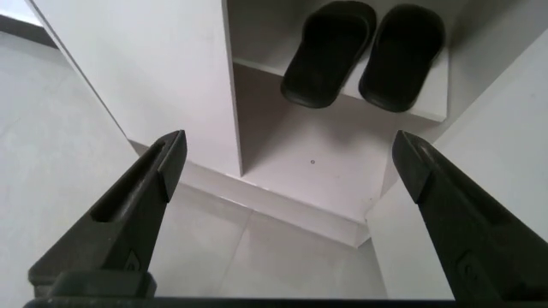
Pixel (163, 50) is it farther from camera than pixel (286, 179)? No
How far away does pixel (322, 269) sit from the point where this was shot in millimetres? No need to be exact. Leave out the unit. 547
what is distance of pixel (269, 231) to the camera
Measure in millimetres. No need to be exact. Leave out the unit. 577
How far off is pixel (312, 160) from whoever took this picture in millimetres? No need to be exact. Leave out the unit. 521
